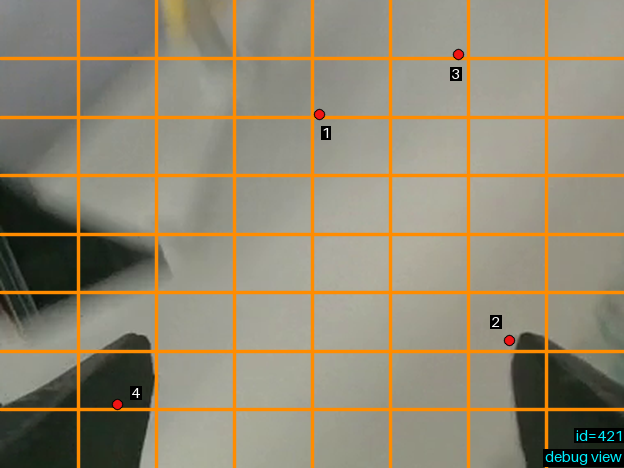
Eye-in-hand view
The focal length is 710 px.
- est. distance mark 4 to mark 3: 0.542 m
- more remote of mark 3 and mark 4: mark 3
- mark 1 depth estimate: 0.623 m
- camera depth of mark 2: 0.498 m
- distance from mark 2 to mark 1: 0.257 m
